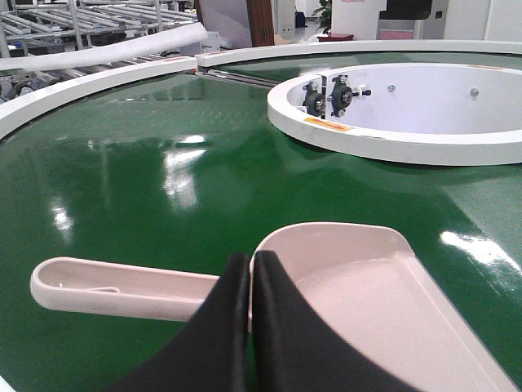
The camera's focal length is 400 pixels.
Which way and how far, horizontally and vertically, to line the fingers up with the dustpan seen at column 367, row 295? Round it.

Right 10 cm; down 14 cm

